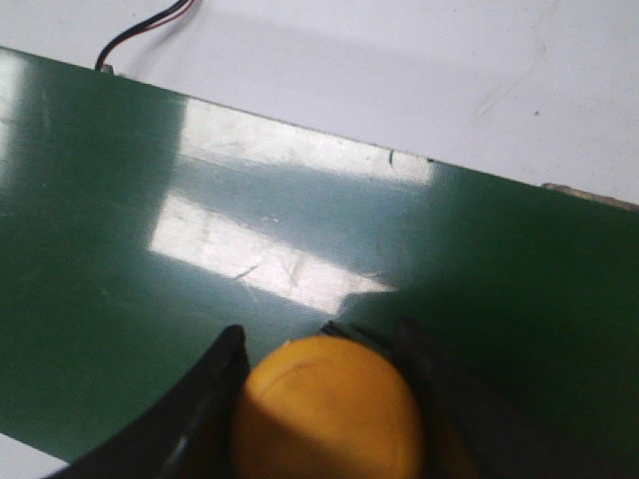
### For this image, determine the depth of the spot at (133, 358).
18.5 centimetres from the camera.

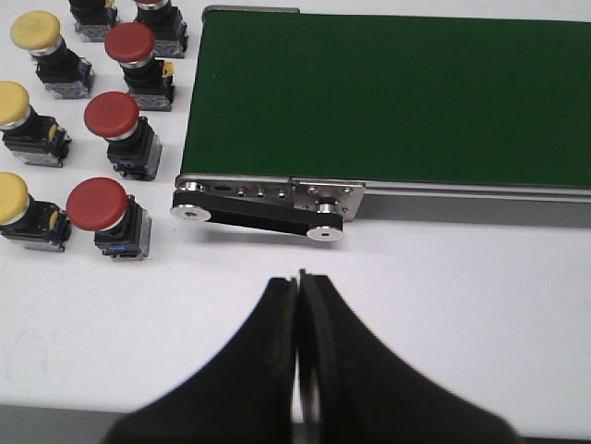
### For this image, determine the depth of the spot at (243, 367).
7.4 centimetres from the camera.

